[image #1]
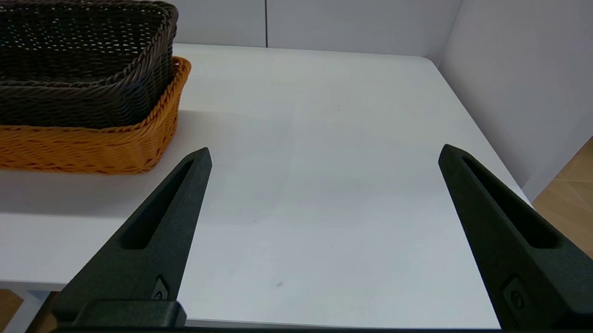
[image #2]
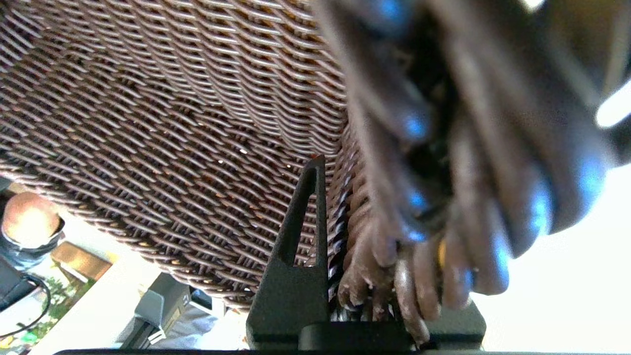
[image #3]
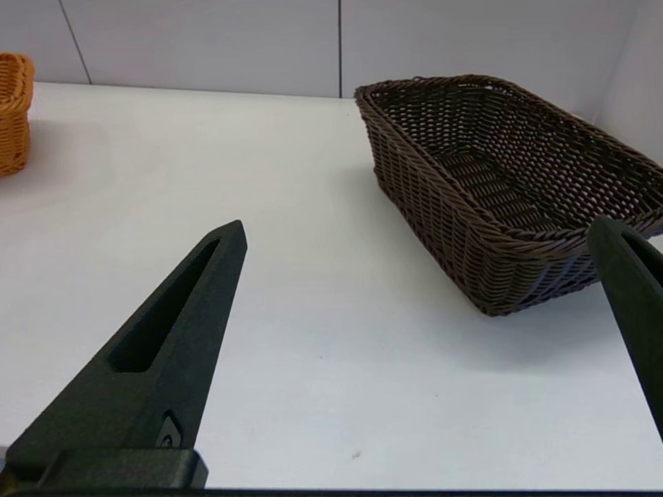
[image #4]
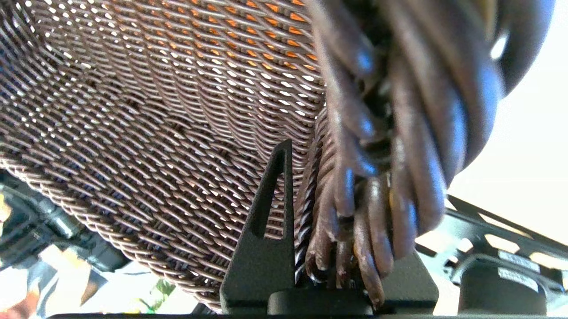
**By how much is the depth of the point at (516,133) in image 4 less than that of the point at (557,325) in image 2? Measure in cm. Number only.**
7.0

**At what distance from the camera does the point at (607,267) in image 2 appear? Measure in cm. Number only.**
31.2

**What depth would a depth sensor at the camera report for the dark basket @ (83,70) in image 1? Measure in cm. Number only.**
50.2

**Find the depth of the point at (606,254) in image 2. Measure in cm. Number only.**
30.3

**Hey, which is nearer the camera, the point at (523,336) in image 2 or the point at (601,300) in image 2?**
point at (601,300) in image 2

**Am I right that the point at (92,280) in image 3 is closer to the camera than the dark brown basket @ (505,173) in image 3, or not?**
Yep

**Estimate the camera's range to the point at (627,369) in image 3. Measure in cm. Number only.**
30.6

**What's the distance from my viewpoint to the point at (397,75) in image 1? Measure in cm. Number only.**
63.0

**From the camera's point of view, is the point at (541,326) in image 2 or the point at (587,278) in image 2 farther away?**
point at (541,326) in image 2

